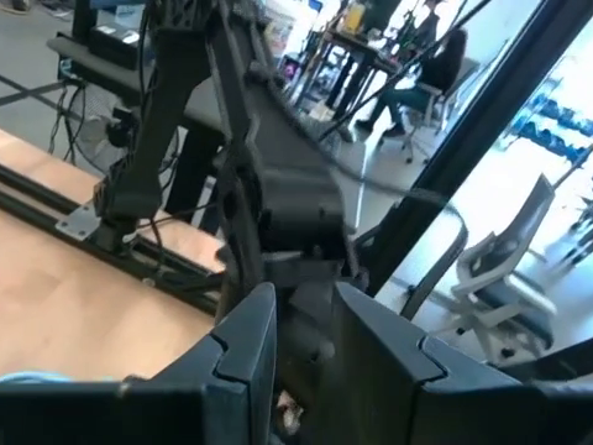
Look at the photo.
Input: what depth is pixel (484, 150) at
A: 1223 mm
B: 2073 mm
C: 721 mm
D: 425 mm
Output: D
Input: I'm trying to tell which is farther from the camera, pixel (92, 110) or pixel (54, 293).
A: pixel (92, 110)
B: pixel (54, 293)
Output: A
Input: Okay, how far behind pixel (243, 141) does pixel (382, 244) sit?
A: 94 mm
B: 259 mm
C: 156 mm
Output: B
